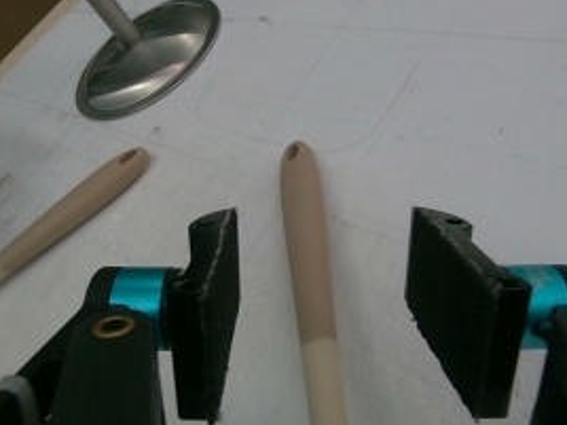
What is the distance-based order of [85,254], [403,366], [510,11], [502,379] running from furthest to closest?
[85,254]
[510,11]
[403,366]
[502,379]

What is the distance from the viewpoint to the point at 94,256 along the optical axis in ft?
0.93

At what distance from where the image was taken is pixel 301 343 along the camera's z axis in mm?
190

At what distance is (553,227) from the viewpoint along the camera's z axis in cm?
17.8

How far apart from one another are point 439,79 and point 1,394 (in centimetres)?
23.9

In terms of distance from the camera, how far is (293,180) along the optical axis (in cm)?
23.3

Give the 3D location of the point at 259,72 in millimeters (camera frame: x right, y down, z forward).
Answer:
(-17, -95, 315)

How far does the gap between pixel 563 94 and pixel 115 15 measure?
1.062 ft

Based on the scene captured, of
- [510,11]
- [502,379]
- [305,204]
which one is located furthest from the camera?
[510,11]

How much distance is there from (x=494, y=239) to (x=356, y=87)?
125 millimetres

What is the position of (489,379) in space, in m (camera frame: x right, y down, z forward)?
(0.032, 0.026, 0.070)

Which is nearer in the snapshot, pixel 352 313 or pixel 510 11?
pixel 352 313

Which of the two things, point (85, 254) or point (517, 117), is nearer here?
point (517, 117)

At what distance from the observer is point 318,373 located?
0.18m

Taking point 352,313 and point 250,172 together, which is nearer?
point 352,313

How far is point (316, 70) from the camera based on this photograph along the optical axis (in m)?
0.29

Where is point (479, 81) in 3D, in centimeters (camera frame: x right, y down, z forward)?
(9.8, -6.6, 23.3)

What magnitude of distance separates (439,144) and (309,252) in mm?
81

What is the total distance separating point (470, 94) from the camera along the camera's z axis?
0.757 ft

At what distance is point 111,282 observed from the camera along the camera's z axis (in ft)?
0.27

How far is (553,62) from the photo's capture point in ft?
0.72

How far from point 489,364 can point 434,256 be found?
0.02 m

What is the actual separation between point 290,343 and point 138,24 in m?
0.35
